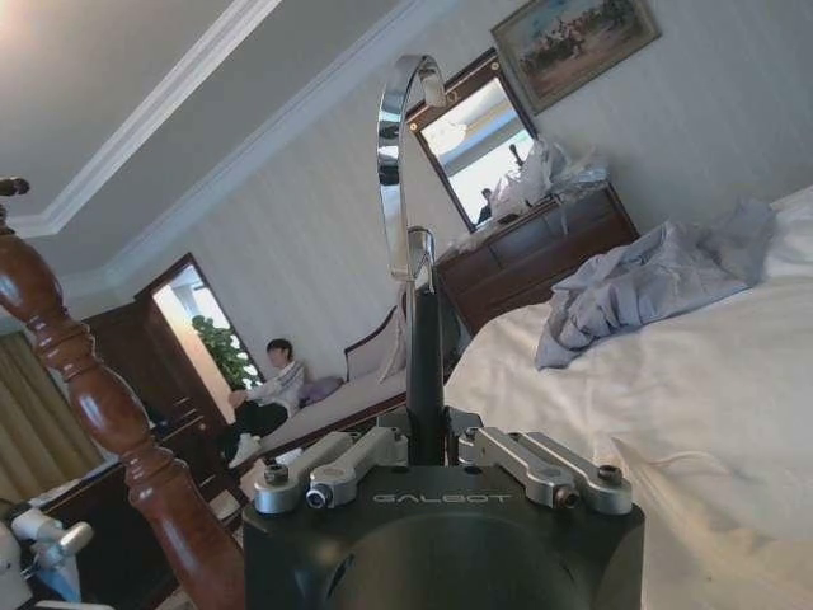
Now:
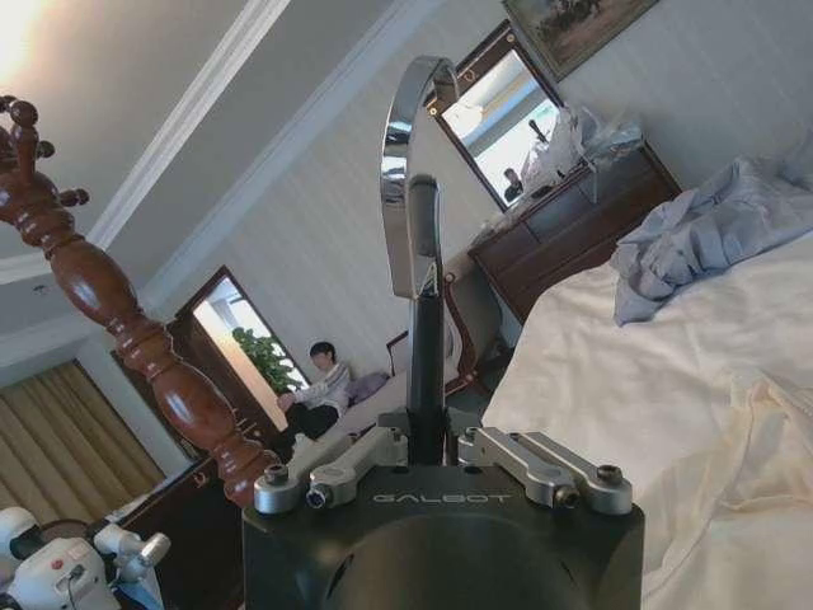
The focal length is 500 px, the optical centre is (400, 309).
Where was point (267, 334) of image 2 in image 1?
[226, 326]
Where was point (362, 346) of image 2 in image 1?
[320, 348]
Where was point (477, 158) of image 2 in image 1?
[452, 177]
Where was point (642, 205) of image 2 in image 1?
[600, 244]
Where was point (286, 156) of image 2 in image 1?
[264, 152]
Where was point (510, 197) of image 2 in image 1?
[482, 217]
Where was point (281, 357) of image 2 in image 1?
[238, 350]
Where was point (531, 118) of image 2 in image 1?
[511, 143]
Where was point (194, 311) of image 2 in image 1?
[154, 295]
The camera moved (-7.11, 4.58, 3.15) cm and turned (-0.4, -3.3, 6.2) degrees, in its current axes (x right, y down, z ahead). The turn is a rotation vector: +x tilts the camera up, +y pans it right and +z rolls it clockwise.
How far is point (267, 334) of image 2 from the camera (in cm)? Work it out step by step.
Match in image 1: (226, 326)
Lens distortion: small
With the camera's turn undone = (226, 326) rotated by (0.4, 3.3, -6.2) degrees = (260, 339)
Disparity in x = 260 − 267 = -7 px, too small to triangulate
Depth by eye ≈ 448.2 cm
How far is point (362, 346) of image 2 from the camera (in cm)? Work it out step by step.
Match in image 1: (320, 348)
Lens distortion: small
With the camera's turn undone = (320, 348) rotated by (0.4, 3.3, -6.2) degrees = (354, 351)
Disparity in x = 354 − 362 = -8 px, too small to triangulate
Depth by eye ≈ 406.6 cm
